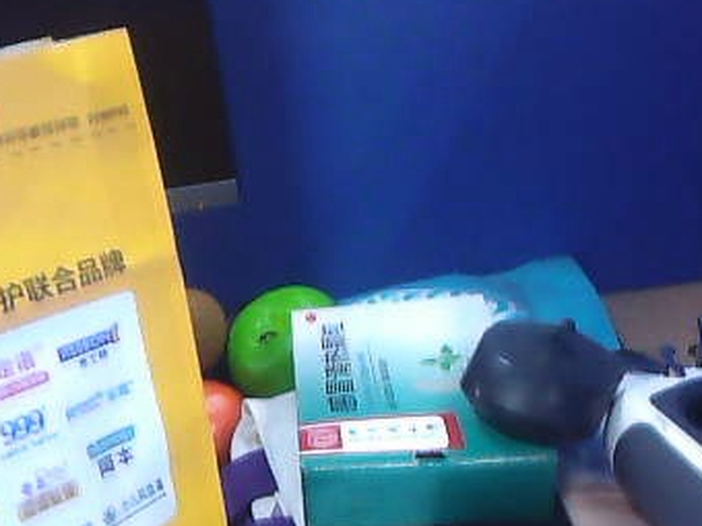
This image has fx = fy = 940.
Input: Could you figure out which of point (46, 225) and point (566, 401) is farther away?
Output: point (566, 401)
Input: Let me know the depth of point (480, 316). [centimeters]
Output: 51.4 cm
Input: What depth would a depth sensor at the camera report for point (453, 112)? [centimeters]
Output: 72.1 cm
Input: Give me the range from the camera to point (643, 514). [centimeters]
Output: 40.7 cm
